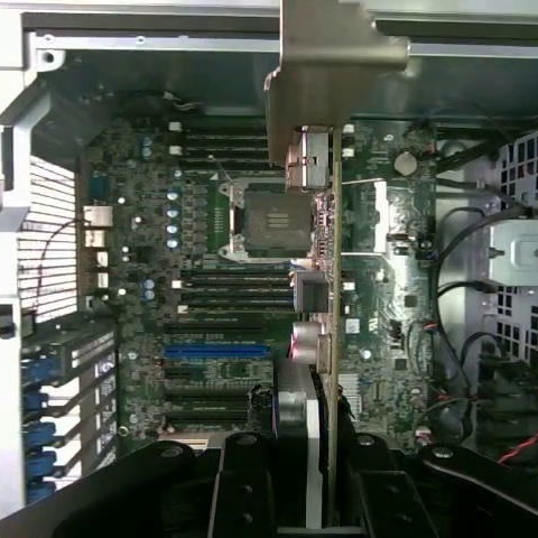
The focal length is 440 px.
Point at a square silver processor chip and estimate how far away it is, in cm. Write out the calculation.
Pixel: (277, 218)
Edges: (276, 251), (279, 193)
Size in pixels = sqrt((279 - 276)^2 + (251 - 193)^2) = 58 px
Real size ≈ 5.1 cm
Depth = focal length * real size / size in pixels = 440 * 5.1 / 58 = 38.7 cm
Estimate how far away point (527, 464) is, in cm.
32.9
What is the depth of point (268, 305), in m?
0.40
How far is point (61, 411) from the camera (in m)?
0.29
